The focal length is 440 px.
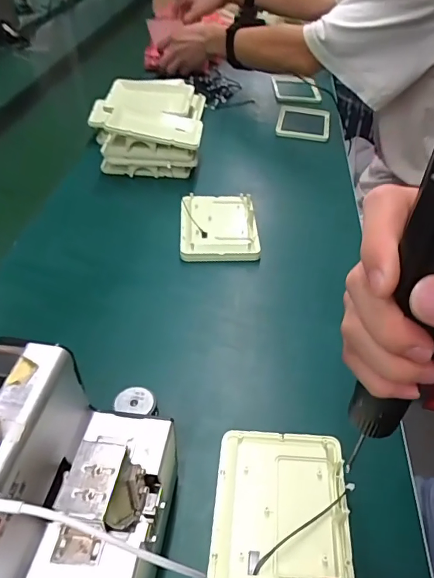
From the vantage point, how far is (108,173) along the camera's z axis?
0.703m

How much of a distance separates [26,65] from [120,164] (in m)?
0.697

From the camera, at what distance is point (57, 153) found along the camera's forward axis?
3.704ft

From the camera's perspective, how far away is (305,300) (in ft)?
1.591

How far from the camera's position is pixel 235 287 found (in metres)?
0.509

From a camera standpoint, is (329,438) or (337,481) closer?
(337,481)

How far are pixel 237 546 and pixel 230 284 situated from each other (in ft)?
0.948

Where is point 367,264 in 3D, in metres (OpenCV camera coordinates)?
(0.068, -0.011, 0.191)

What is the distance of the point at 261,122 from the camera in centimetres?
88.9

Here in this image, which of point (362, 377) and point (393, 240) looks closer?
point (393, 240)

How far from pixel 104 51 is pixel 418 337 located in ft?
5.120

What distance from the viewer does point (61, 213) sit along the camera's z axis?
619mm

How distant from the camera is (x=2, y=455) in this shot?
0.678 feet

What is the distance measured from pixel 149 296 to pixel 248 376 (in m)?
0.149

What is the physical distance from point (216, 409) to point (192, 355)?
65 millimetres

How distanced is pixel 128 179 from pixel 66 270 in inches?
8.94

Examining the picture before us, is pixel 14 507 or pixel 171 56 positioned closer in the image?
pixel 14 507

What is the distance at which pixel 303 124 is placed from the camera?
33.58 inches

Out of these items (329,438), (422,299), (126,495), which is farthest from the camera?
(329,438)

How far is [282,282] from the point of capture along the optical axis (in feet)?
1.667

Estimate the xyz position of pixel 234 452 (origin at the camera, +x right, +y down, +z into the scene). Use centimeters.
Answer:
(1.4, 13.3, 34.3)

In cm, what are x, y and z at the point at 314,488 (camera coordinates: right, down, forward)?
(7.4, 15.2, 31.5)

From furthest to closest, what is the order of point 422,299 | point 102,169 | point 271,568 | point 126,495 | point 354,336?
point 102,169 → point 271,568 → point 126,495 → point 354,336 → point 422,299
